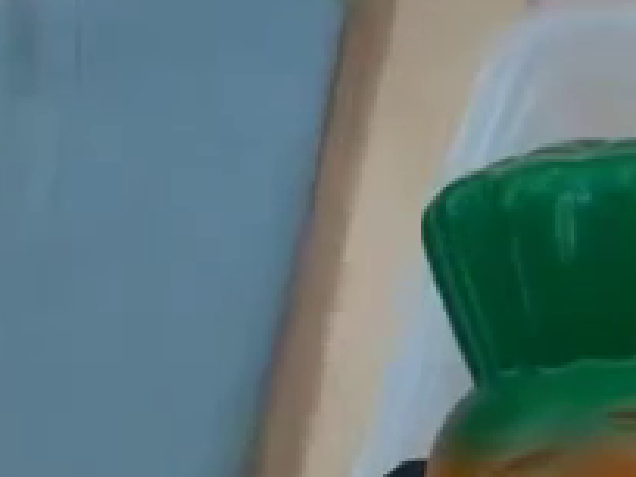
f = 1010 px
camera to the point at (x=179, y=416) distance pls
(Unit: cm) Close to 27.6 centimeters.
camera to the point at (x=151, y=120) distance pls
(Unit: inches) Approximately 12.9 inches.
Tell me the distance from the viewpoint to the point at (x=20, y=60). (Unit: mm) Close to 352 millimeters.
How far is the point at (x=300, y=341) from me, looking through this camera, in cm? Depth: 29.2 centimeters.
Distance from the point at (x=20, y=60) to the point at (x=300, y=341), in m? Best guess: 0.136 meters.
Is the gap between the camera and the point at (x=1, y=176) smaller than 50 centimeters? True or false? True.
